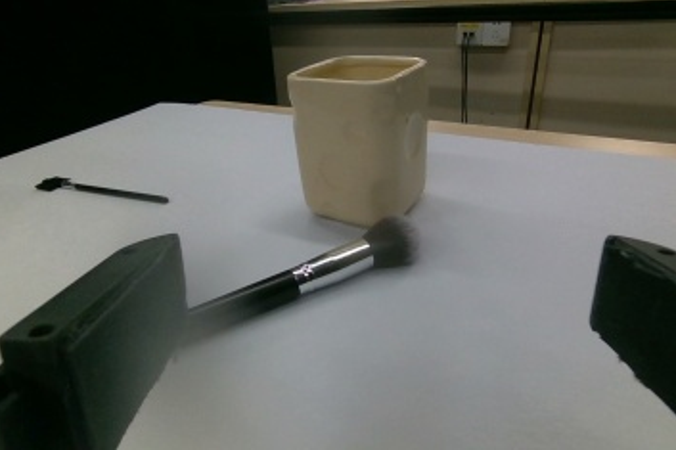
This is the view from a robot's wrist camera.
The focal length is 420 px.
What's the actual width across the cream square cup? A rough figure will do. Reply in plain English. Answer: Something like 10 cm.
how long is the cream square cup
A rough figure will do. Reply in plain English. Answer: Estimated 13 cm.
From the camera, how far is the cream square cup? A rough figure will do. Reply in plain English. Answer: About 25 cm.
